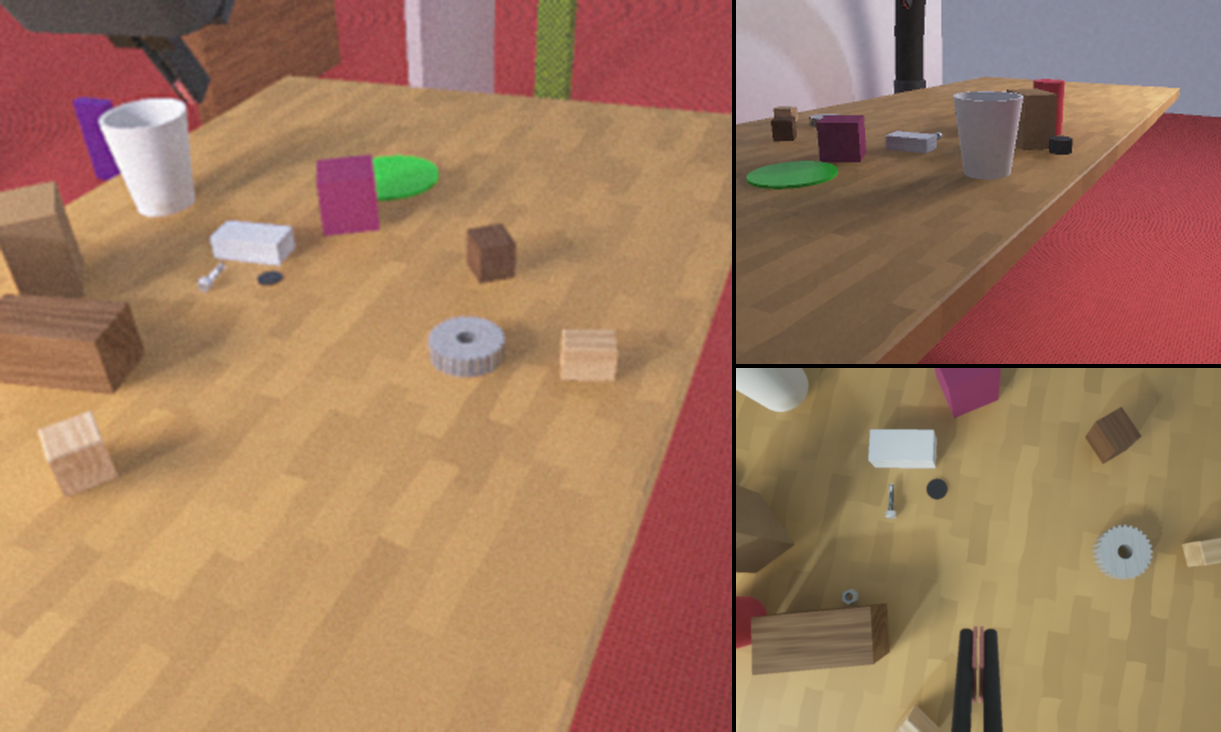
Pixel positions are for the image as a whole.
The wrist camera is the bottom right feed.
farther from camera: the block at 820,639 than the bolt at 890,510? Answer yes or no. no
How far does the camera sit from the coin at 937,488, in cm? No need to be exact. The coin at 937,488 sits about 32 centimeters away.
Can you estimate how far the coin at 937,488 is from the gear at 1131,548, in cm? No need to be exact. It's about 20 centimeters.
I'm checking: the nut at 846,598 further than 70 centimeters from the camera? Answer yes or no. no
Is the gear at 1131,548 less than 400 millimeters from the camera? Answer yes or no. yes
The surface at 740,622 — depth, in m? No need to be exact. Estimated at 0.28 meters.
